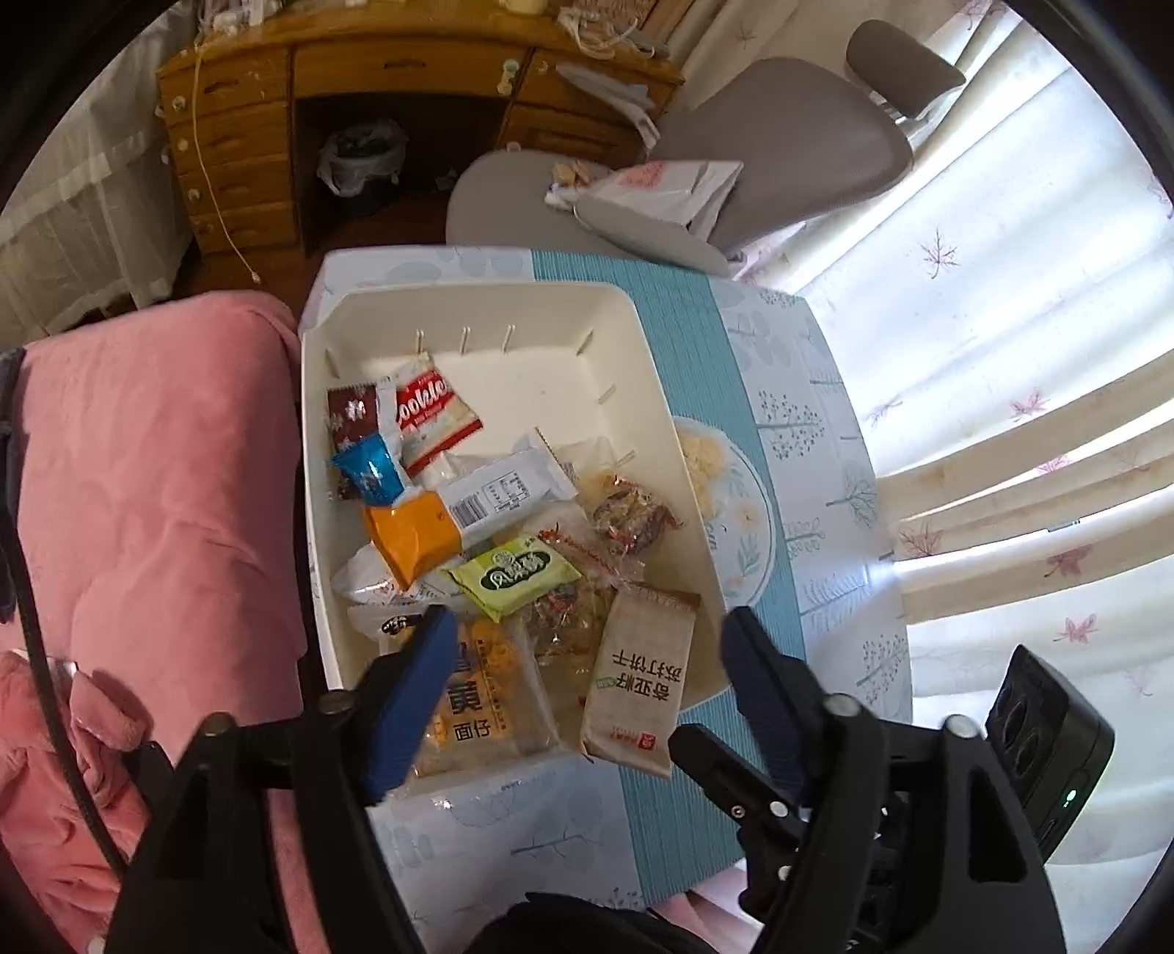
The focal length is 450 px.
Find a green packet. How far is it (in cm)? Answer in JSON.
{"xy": [518, 577], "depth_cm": 25.4}
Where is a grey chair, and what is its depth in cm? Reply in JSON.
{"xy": [734, 147], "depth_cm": 59.0}
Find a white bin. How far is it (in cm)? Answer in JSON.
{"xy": [646, 353], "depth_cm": 33.0}
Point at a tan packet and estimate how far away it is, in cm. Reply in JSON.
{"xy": [643, 668], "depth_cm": 26.1}
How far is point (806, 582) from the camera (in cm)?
44.6
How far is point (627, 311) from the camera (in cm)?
34.0
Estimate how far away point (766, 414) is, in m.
0.49
